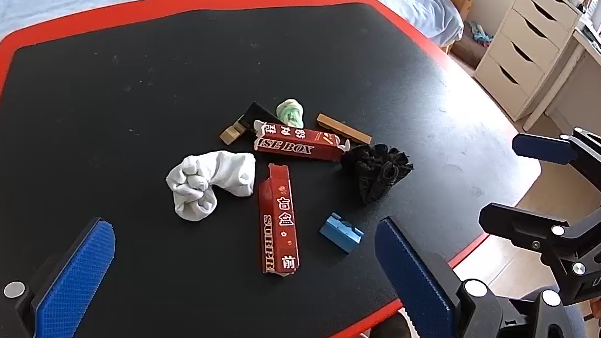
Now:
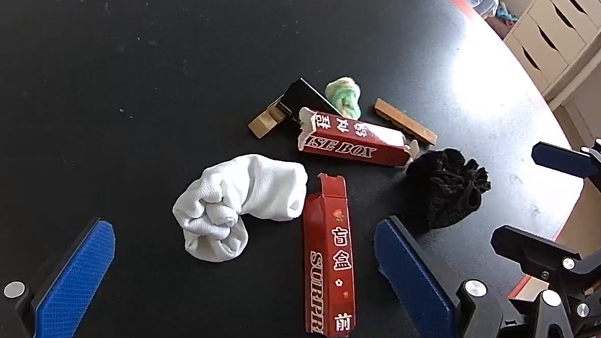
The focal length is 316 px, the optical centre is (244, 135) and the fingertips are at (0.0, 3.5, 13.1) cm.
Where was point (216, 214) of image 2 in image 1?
[193, 181]
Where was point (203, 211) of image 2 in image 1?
[185, 179]
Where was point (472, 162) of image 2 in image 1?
[393, 149]
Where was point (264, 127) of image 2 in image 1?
[230, 137]
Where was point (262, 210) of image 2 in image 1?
[224, 181]
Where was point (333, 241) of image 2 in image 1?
[278, 206]
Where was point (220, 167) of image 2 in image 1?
[196, 156]
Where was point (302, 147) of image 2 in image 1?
[257, 147]
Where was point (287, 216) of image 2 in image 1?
[241, 186]
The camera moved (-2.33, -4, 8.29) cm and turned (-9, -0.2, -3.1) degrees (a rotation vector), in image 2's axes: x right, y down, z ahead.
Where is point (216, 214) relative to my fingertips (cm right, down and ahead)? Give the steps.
Same point in image 1: (193, 181)
Lens distortion: small
Corrected for the turn = (193, 181) rotated by (9, 0.2, 3.1) degrees = (194, 128)
Shift in y = 128 - 214 = -86 px
Pixels from centre = 128 - 135 = -7 px
Depth = (focal length * move down - pixels from centre * move ahead) / shift = (316 * (-4) - (-7) * 8.29) / (-86) = (-1264 - (-58.03)) / (-86) = -1205.97 / (-86) = 14.0 cm
Right of the camera = (x - centre x) * depth / focal length = (216 - 244) * 14.0 / 316 = -1.2 cm
Down from the camera = (y - centre y) * depth / focal length = (214 - 135) * 14.0 / 316 = 3.5 cm
From the fingertips = (right, down, depth) - fingertips = (-1.2, 3.5, 14.0) - (0.0, 3.5, 13.1) = (-1.2, 0.0, 0.9) cm
Between the fingers? maybe
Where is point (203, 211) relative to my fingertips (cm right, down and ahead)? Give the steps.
Same point in image 1: (185, 179)
Lens distortion: small
Corrected for the turn = (185, 179) rotated by (9, 0.2, 3.1) degrees = (186, 126)
Shift in y = 126 - 211 = -85 px
Pixels from centre = 126 - 135 = -9 px
Depth = (focal length * move down - pixels from centre * move ahead) / shift = (316 * (-4) - (-9) * 8.29) / (-85) = (-1264 - (-74.61)) / (-85) = -1189.39 / (-85) = 14.0 cm
Right of the camera ~ -1.9 cm
Down from the camera ~ 3.5 cm
From the fingertips = (right, down, depth) - fingertips = (-1.9, 3.5, 14.0) - (0.0, 3.5, 13.1) = (-1.9, 0.0, 0.9) cm
Between the fingers? maybe
